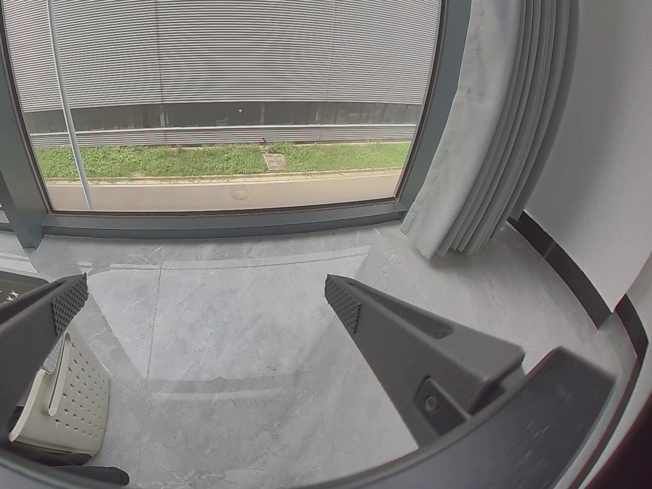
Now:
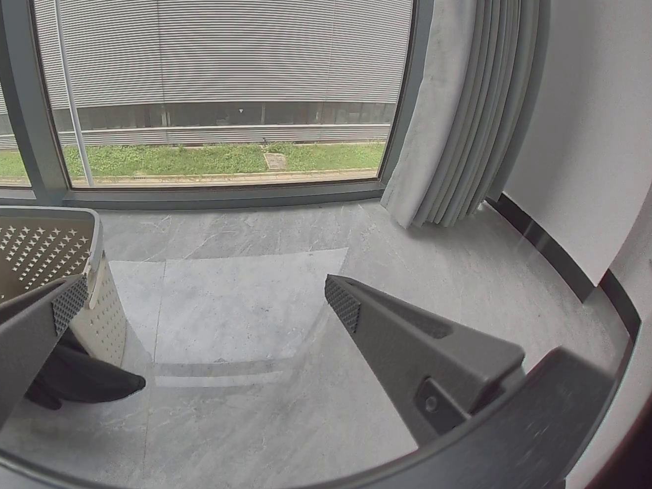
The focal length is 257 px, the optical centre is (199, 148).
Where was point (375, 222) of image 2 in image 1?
[394, 251]
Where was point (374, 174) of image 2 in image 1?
[389, 191]
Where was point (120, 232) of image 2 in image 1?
[106, 266]
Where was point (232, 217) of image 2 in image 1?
[234, 248]
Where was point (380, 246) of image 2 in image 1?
[401, 281]
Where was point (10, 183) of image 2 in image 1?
out of view
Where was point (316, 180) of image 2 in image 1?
[328, 201]
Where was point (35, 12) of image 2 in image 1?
[2, 11]
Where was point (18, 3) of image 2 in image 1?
out of view
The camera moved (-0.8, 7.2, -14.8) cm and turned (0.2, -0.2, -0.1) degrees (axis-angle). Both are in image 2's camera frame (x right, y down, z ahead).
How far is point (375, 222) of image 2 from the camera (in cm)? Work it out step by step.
In image 1: (394, 251)
Lens distortion: too large to triangulate
Estimated depth ~ 88.6 cm
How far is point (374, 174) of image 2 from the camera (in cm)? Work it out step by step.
In image 1: (389, 191)
Lens distortion: too large to triangulate
Estimated depth ~ 107.3 cm
